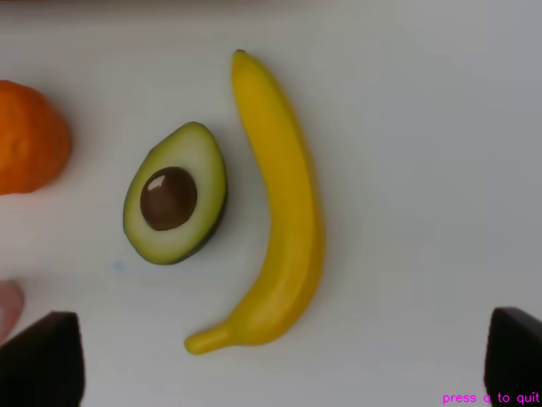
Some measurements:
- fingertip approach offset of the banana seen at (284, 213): 18 cm
